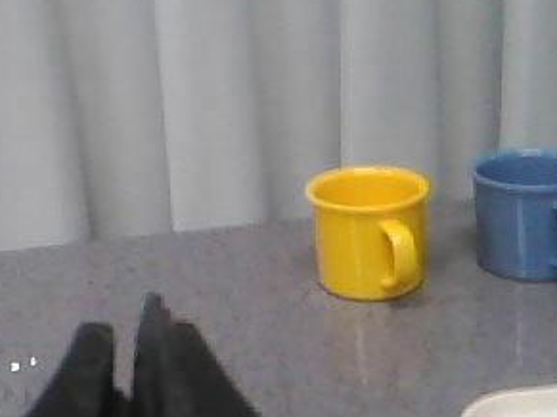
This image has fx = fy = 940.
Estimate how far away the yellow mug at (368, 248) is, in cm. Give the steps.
Actual size: about 9.2 cm
Edges: (368, 167), (368, 299)
Size in pixels = 299 - 167 = 132 px
Depth = focal length * actual size / size in pixels = 940 * 9.2 / 132 = 65.5 cm
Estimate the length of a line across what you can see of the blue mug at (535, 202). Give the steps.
Actual size: about 9.0 cm
Edges: (535, 150), (535, 280)
Size in pixels = 280 - 150 = 130 px
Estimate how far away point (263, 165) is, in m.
0.746
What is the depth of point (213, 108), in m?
0.718
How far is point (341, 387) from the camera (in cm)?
51.7
